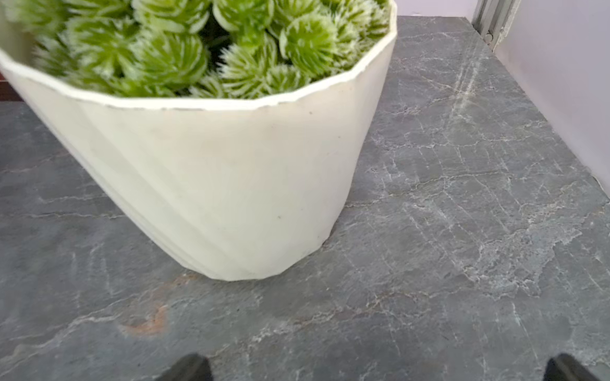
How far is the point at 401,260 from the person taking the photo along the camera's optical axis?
8.02 inches

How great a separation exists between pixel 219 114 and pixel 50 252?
0.555ft

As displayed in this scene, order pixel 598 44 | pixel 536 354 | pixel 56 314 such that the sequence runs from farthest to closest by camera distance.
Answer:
pixel 598 44 > pixel 56 314 > pixel 536 354

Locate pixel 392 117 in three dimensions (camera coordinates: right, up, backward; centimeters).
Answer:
(7.6, 5.9, -29.1)

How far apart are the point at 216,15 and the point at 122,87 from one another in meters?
0.03

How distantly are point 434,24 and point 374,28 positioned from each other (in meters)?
0.33

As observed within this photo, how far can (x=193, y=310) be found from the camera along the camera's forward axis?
0.19m

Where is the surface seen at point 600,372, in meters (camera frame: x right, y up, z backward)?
(0.156, -0.091, -0.162)

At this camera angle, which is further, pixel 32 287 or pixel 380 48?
pixel 32 287

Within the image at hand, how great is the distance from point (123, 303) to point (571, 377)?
19.3cm

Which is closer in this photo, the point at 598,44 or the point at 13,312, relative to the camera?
the point at 13,312

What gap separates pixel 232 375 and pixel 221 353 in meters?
0.01

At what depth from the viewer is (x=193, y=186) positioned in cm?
11.8

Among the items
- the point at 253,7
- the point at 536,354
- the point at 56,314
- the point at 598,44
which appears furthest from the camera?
the point at 598,44

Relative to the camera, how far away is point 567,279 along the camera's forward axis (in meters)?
0.19

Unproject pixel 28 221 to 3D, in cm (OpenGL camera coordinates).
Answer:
(-14.9, -1.6, -23.0)

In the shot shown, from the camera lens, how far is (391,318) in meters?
0.18

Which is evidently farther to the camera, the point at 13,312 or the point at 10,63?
the point at 13,312

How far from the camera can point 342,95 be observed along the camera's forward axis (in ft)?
0.35

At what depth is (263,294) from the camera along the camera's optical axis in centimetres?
19.4

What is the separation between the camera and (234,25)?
0.11 metres

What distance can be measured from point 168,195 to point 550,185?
10.12 inches

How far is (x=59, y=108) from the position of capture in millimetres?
106
